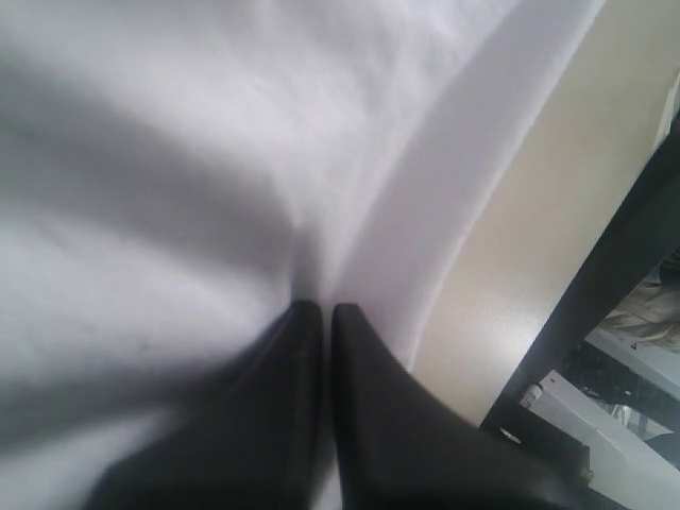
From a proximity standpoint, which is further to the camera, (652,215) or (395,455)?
(652,215)

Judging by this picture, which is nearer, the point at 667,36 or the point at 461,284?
the point at 461,284

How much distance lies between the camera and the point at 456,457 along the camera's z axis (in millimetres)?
66

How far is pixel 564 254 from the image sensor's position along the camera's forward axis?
0.904ft

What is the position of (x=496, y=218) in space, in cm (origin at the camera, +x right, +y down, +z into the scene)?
(6.2, -0.5, 20.3)

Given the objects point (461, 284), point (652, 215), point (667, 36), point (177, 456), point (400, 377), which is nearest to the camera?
point (177, 456)

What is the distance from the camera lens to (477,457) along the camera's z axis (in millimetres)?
66

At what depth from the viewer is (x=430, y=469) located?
63 millimetres

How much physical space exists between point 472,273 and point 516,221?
0.109 ft

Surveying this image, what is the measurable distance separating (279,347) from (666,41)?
0.293 metres

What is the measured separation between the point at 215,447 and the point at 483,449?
0.034 m

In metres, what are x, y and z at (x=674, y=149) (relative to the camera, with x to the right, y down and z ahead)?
(0.226, -0.055, 0.354)

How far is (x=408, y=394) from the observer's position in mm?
83

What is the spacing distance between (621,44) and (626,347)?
207.2cm

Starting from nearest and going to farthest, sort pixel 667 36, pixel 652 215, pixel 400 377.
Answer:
pixel 400 377 < pixel 667 36 < pixel 652 215

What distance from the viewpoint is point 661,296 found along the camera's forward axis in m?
1.393

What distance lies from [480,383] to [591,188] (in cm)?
11.6

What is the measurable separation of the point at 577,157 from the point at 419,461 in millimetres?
216

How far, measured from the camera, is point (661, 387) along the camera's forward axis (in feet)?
7.182

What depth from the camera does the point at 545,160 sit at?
0.719 feet

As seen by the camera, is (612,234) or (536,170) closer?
(536,170)

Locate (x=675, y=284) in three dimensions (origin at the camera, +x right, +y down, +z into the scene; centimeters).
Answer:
(88.3, 13.9, 138.4)

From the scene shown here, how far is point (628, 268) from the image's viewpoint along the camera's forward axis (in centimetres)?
41.8
